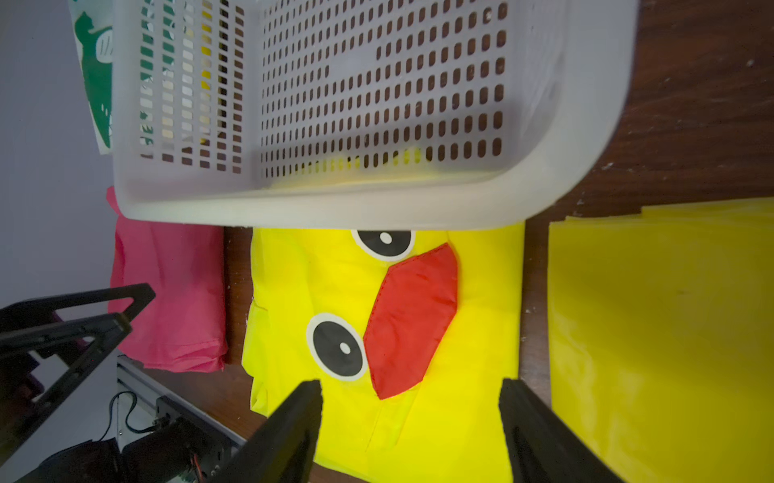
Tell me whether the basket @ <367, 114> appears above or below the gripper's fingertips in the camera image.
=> above
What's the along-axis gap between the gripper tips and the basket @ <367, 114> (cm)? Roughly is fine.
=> 19 cm
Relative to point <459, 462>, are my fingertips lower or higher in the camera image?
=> higher
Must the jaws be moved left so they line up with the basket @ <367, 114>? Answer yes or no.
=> yes
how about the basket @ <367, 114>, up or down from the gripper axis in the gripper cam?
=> up
